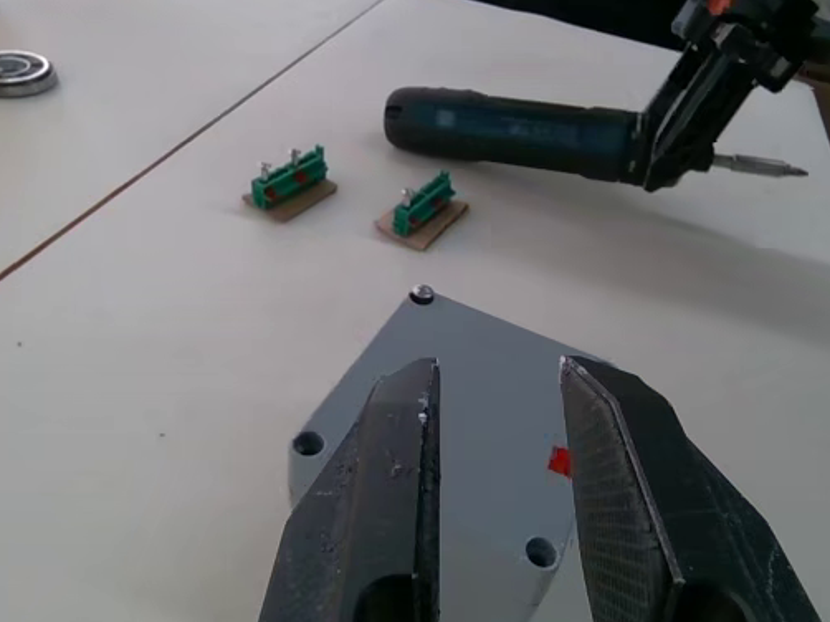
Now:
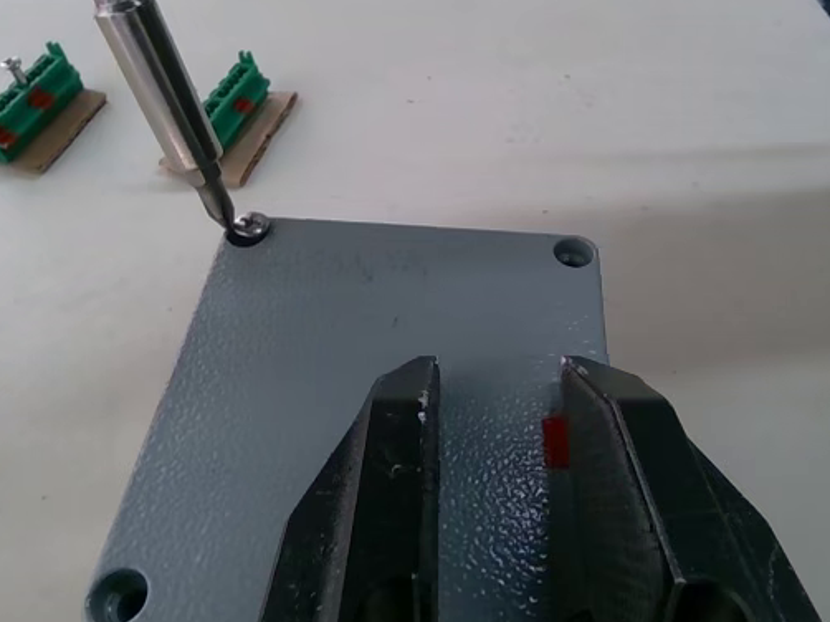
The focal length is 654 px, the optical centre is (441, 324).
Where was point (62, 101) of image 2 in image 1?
[311, 182]
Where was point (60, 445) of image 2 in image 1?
[252, 391]
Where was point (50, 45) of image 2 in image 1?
[317, 146]
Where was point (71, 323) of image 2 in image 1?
[278, 321]
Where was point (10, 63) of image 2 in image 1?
[294, 151]
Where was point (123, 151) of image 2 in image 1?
[339, 225]
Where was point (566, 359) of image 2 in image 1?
on the gripper
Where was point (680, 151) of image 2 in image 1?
[732, 343]
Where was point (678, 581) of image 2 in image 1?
on the gripper
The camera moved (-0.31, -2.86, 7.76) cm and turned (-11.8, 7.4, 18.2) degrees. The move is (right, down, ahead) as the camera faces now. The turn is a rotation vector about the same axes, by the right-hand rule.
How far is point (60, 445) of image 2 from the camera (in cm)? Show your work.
Same point in image 1: (252, 391)
Lens distortion: small
Without the rotation = (252, 391) rotated by (11.8, -7.4, -18.2) degrees = (170, 329)
Shift in y = 329 - 445 = -116 px
Pixels from centre = 329 - 324 = 5 px
Depth = (focal length × move down - pixels from centre × move ahead) / shift = (654 × (-2.86) - 5 × 7.76) / (-116) = (-1870.44 - 38.8) / (-116) = -1909.24 / (-116) = 16.5 cm
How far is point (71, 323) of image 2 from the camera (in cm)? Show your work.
Same point in image 1: (278, 321)
Lens distortion: small
Without the rotation = (278, 321) rotated by (11.8, -7.4, -18.2) degrees = (169, 252)
Shift in x = 169 - 71 = 98 px
Pixels from centre = 169 - 441 = -272 px
Depth = (focal length × move right - pixels from centre × move ahead) / shift = (654 × (-0.31) - (-272) × 7.76) / 98 = (-202.74 - (-2110.72)) / 98 = 1907.98 / 98 = 19.5 cm
